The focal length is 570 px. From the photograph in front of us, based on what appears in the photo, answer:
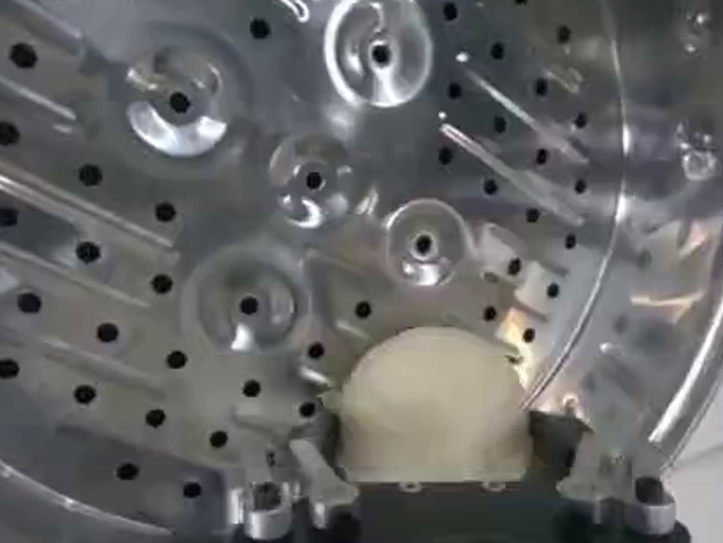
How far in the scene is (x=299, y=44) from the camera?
19.9 cm

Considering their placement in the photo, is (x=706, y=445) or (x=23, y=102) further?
(x=706, y=445)

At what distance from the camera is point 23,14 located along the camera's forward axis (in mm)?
176

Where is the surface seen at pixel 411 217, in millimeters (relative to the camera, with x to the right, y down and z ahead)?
(20, -21, 221)

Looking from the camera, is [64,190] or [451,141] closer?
[64,190]

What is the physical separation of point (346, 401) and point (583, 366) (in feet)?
0.352

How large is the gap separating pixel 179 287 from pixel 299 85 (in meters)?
0.081

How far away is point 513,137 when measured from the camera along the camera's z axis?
0.231 m

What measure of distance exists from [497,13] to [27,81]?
0.533 feet

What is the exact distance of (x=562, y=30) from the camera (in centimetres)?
23.0

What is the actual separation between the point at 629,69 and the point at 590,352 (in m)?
0.121

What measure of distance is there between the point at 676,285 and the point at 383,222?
117 millimetres

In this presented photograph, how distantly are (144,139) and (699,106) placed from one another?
0.650ft

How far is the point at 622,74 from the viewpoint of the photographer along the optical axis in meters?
0.237

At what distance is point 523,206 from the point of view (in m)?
0.237

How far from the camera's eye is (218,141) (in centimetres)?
19.7

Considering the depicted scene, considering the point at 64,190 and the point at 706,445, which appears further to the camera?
the point at 706,445

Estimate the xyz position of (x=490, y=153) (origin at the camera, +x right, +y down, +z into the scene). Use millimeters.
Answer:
(52, -47, 228)

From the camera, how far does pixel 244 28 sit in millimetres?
193

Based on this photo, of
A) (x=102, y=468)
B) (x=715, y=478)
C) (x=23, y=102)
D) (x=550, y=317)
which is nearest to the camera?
(x=23, y=102)

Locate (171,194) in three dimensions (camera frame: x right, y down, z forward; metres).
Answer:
(-0.062, -0.025, 0.196)

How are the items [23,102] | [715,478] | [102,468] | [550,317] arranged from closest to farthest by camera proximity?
[23,102] < [102,468] < [550,317] < [715,478]

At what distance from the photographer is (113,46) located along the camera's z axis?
183 mm
